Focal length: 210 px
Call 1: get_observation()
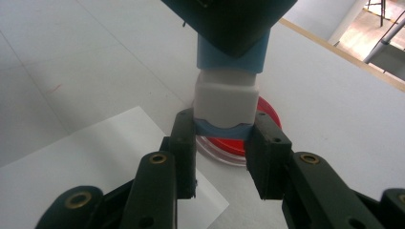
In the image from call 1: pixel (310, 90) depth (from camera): 25.3 centimeters
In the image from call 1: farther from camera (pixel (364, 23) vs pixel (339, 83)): pixel (364, 23)
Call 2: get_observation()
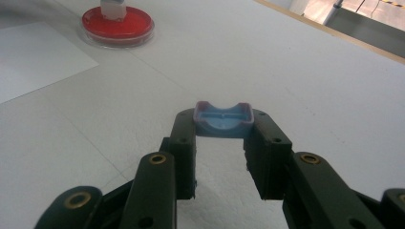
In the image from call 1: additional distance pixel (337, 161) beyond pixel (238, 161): 2.8 centimeters
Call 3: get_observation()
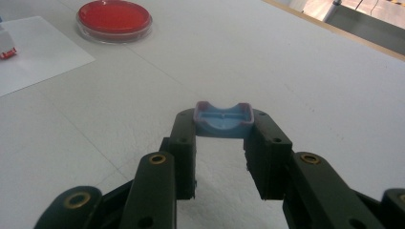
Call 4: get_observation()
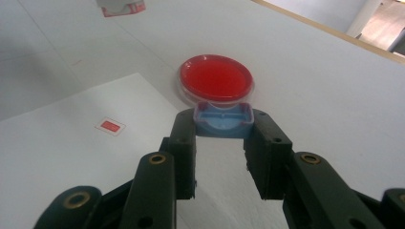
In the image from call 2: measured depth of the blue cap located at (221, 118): 8.3 centimeters
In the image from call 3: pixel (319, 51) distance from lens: 29.1 centimeters
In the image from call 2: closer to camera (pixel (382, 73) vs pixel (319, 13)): pixel (382, 73)
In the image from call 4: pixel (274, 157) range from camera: 6.8 centimeters
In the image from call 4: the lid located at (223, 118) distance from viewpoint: 8.3 centimeters
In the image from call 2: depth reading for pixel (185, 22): 29.1 centimeters
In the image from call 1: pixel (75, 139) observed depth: 14.3 centimeters
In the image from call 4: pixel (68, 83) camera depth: 20.1 centimeters
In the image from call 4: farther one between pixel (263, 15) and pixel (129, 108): pixel (263, 15)
